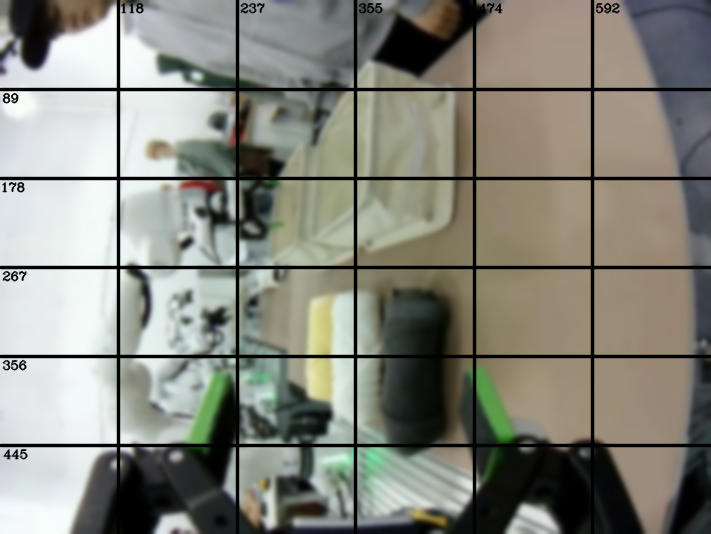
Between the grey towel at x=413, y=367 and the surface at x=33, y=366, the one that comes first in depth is the grey towel at x=413, y=367.
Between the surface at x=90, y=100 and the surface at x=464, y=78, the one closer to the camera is the surface at x=464, y=78.
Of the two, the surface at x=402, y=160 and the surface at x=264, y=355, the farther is the surface at x=264, y=355.
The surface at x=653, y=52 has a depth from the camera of 94.7 cm.
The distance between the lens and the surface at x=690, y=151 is 87.1 cm.
